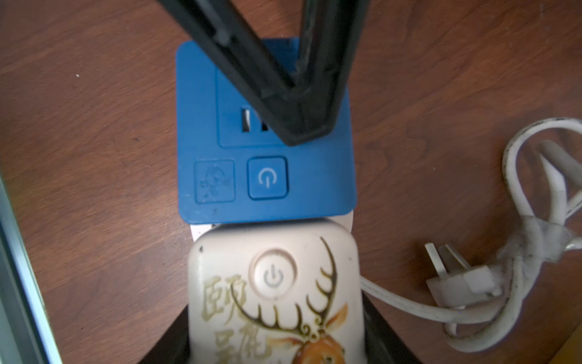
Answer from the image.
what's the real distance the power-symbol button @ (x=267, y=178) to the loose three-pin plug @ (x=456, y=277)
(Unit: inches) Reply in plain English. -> Measured in 3D, the distance from the power-symbol button @ (x=267, y=178) to the loose three-pin plug @ (x=456, y=277) is 5.7 inches.
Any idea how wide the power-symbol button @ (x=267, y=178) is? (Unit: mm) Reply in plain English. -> The true width of the power-symbol button @ (x=267, y=178) is 13 millimetres.
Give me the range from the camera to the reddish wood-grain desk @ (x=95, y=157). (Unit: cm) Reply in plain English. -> Along the camera's viewing axis, the reddish wood-grain desk @ (x=95, y=157) is 14.4 centimetres out.
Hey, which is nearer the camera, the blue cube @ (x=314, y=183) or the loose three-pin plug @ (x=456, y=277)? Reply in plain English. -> Of the blue cube @ (x=314, y=183) and the loose three-pin plug @ (x=456, y=277), the lower depth value goes to the blue cube.
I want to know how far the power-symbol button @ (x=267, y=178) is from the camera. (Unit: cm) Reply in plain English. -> The estimated depth of the power-symbol button @ (x=267, y=178) from the camera is 6.8 centimetres.
